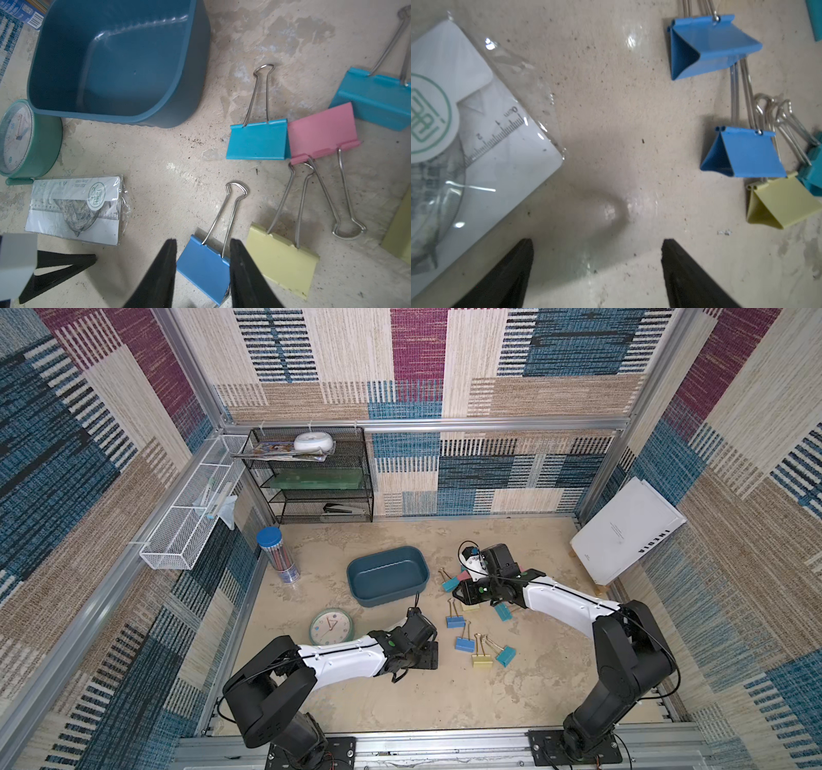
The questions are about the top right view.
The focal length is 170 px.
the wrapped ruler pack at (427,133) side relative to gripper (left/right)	left
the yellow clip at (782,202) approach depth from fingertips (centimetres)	3.9
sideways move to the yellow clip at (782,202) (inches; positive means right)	+5.5
